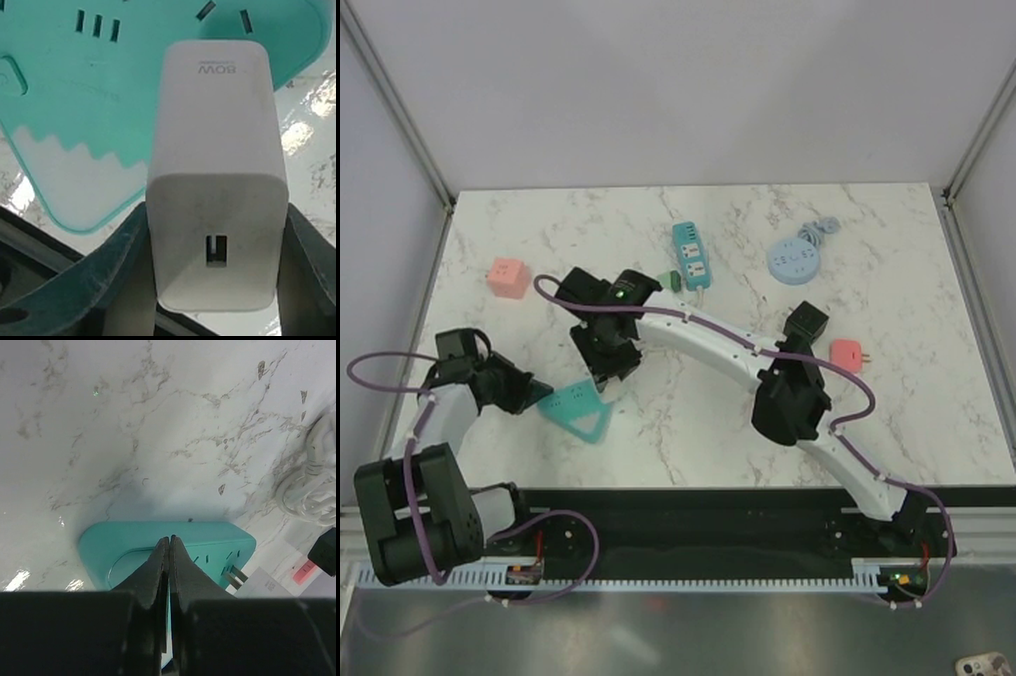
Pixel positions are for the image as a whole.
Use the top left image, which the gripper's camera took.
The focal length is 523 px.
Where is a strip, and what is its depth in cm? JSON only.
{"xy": [122, 32], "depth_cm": 17.4}
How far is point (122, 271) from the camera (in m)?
0.09
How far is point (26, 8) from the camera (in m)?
0.18
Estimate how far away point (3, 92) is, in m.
0.19
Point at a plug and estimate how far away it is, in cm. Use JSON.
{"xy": [216, 152], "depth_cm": 11.8}
